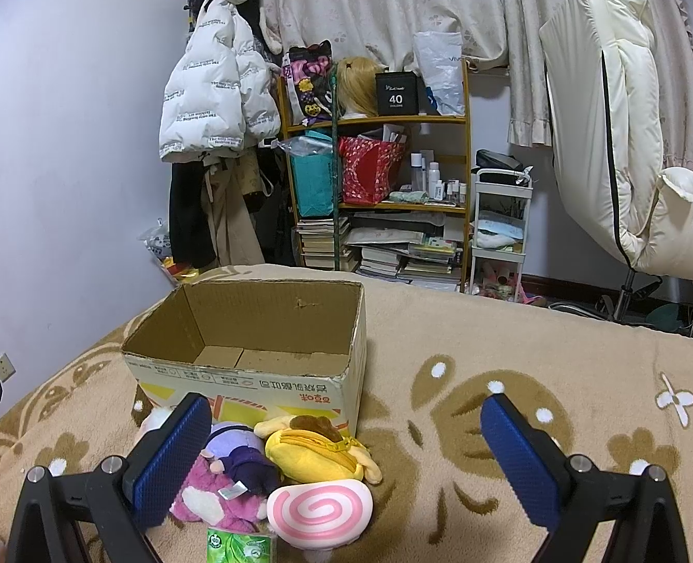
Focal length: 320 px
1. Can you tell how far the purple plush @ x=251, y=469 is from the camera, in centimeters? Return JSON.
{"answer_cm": 21.5}
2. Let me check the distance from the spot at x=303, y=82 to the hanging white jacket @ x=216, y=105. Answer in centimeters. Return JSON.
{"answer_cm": 33.4}
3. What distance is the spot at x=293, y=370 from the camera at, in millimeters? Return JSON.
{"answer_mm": 392}
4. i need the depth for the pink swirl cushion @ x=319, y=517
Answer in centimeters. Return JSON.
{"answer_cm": 18.4}
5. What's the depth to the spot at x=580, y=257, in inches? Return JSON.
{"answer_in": 44.5}
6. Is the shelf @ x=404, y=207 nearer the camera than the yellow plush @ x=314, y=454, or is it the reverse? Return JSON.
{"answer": "yellow plush"}
